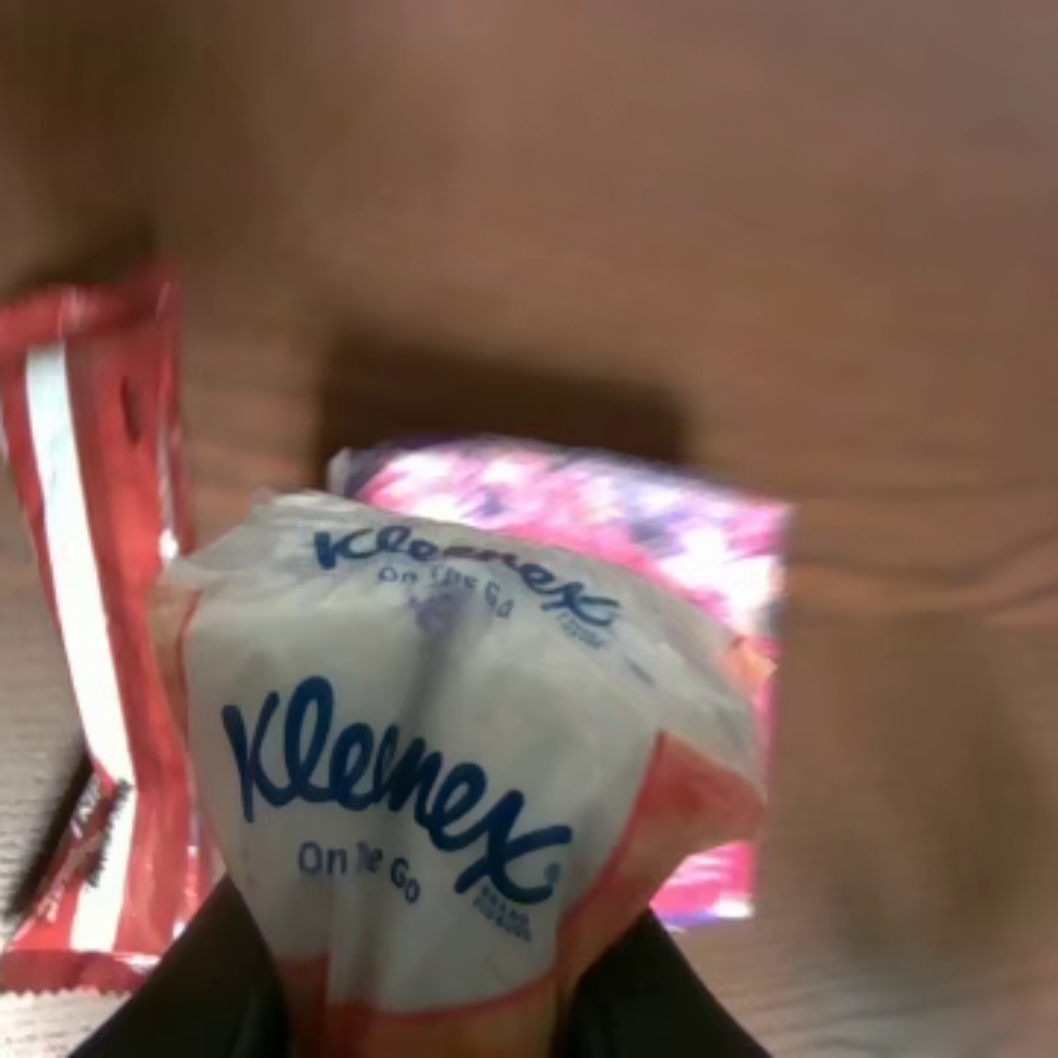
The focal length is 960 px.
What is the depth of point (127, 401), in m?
0.22
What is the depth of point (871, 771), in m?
0.37
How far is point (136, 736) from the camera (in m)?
0.23
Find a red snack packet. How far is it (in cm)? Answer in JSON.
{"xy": [69, 351], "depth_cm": 21.4}
